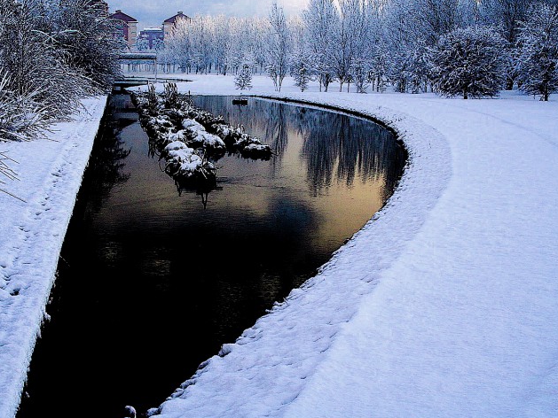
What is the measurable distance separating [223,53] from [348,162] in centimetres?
5553

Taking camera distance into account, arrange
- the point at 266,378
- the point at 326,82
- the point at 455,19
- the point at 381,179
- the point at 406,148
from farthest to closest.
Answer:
1. the point at 326,82
2. the point at 455,19
3. the point at 406,148
4. the point at 381,179
5. the point at 266,378

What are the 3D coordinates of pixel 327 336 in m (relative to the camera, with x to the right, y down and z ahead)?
(0.42, 1.10, 4.80)

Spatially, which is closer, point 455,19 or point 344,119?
point 344,119

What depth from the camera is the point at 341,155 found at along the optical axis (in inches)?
676

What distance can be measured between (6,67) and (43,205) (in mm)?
8013

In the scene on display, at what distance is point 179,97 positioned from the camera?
3048 centimetres

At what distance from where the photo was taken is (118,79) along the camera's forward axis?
3758 centimetres

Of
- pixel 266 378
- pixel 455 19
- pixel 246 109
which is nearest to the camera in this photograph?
pixel 266 378

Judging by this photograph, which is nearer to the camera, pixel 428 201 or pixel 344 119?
pixel 428 201

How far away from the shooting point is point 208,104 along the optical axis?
34743mm

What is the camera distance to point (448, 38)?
34500mm

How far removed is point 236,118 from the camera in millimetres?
27463

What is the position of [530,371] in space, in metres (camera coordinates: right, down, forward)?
(1.79, 1.16, 4.04)

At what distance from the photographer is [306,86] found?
161ft

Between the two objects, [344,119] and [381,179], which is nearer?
[381,179]

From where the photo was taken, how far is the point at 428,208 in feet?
29.1

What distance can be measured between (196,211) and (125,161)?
606cm

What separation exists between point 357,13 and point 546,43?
59.0 feet

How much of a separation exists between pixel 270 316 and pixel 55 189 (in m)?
5.79

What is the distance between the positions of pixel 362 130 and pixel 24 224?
17.4 m

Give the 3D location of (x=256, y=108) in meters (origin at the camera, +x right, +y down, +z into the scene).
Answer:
(-1.35, -6.09, 33.90)

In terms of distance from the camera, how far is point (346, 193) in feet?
39.5
